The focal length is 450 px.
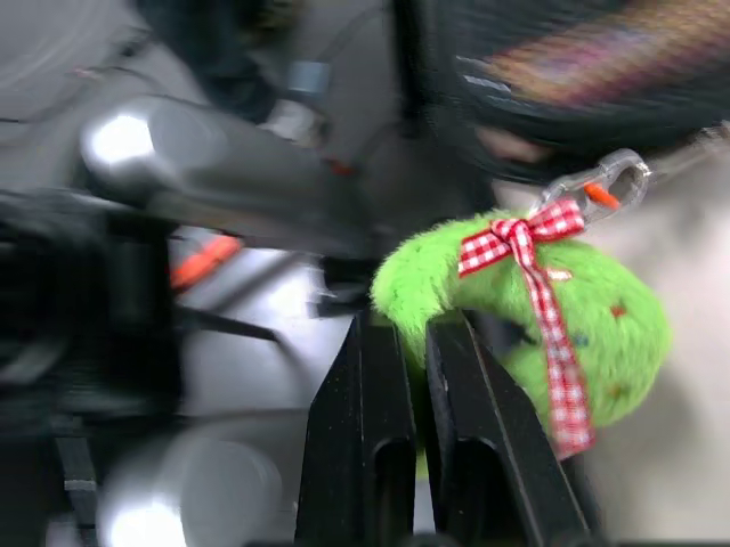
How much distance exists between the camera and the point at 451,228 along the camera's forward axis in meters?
0.10

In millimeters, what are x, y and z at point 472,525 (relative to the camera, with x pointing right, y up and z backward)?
(17, -37, -66)

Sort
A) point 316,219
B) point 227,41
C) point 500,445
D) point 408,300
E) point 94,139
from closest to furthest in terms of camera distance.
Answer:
point 500,445 → point 408,300 → point 94,139 → point 316,219 → point 227,41

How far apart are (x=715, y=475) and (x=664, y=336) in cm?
5.9

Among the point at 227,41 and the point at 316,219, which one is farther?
the point at 227,41

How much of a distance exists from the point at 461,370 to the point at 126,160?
11.47 inches

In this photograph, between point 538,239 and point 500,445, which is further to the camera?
point 538,239

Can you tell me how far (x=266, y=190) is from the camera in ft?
1.19

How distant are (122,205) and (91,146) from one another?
0.06m

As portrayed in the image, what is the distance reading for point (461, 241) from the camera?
9.7 cm

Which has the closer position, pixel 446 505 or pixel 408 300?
pixel 446 505

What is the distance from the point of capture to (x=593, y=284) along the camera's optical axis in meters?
0.10

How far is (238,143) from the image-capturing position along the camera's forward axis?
0.34 meters

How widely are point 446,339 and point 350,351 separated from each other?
1.7 centimetres

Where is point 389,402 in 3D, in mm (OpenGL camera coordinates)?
(5, -19, -67)

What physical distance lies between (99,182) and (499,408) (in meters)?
0.31

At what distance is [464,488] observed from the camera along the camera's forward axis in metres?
0.07

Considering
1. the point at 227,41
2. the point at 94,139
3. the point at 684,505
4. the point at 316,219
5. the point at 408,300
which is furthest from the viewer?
the point at 227,41

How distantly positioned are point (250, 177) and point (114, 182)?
0.09 m

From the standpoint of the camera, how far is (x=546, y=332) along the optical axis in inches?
3.81

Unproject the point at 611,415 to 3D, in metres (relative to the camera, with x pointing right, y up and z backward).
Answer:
(0.057, -0.032, -0.100)

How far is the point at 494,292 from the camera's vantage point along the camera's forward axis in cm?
9.7

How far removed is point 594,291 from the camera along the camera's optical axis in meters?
0.10
